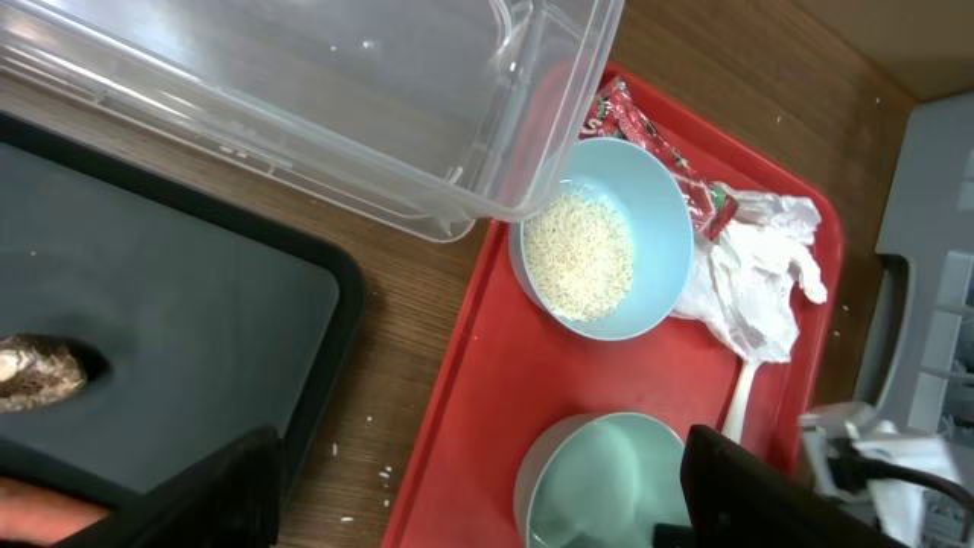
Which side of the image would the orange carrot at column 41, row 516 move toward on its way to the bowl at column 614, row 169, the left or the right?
right
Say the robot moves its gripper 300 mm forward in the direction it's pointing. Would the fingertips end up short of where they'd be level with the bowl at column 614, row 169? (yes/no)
No.
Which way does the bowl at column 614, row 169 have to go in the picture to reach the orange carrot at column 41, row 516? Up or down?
down
